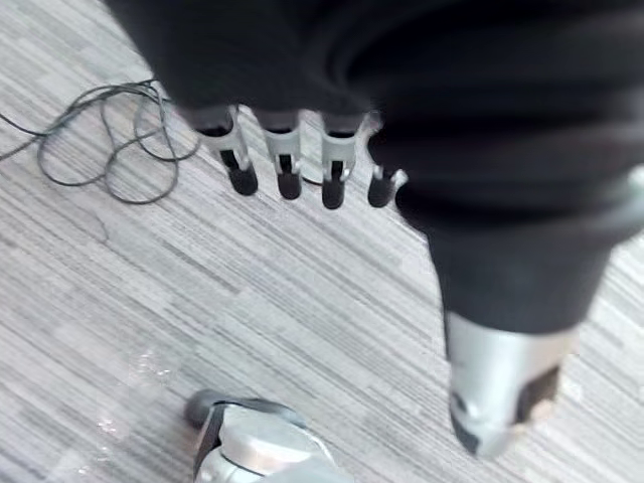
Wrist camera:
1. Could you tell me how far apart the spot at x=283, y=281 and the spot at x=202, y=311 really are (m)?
0.149
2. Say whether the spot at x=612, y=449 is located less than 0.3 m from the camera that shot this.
No
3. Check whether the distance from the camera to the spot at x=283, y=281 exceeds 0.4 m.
Yes
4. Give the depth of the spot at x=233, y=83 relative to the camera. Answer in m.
0.065
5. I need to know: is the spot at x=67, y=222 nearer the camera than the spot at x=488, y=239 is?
No
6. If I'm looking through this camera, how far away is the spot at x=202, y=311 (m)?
0.529
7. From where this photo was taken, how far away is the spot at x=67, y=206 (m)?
0.525
